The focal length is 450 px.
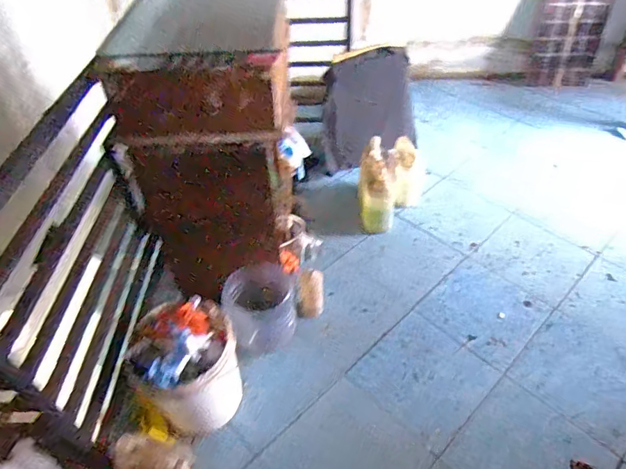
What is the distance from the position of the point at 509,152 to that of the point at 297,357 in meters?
1.676

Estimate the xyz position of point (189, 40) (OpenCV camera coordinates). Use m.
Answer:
(-0.445, -0.699, 1.605)

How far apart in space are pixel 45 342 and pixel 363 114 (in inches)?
68.27

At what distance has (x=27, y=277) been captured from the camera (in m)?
0.953

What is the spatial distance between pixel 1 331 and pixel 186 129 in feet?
2.475

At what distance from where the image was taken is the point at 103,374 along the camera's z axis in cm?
125.9

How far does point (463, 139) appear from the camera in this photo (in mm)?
2546

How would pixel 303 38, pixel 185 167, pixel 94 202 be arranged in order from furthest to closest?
pixel 303 38
pixel 185 167
pixel 94 202

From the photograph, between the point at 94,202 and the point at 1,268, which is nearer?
the point at 1,268

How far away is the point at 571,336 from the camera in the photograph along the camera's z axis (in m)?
1.669

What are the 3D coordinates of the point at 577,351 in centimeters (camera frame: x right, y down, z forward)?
(97.4, 43.1, 163.9)

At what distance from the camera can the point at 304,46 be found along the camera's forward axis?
73.51 inches

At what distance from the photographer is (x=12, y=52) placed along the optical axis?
200.3 centimetres

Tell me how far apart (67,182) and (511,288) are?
5.332 ft

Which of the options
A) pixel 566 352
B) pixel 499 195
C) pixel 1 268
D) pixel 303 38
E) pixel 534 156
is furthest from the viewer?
pixel 534 156

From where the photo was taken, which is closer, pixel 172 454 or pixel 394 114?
pixel 172 454

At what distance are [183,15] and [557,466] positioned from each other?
1.936 m

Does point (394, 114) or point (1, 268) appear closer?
point (1, 268)

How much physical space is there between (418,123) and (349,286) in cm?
125.3

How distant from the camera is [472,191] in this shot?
220.0cm

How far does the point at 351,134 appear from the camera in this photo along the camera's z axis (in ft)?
7.459

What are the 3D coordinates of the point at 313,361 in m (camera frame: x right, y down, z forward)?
(0.003, 0.462, 1.613)

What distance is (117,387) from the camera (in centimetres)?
130.5
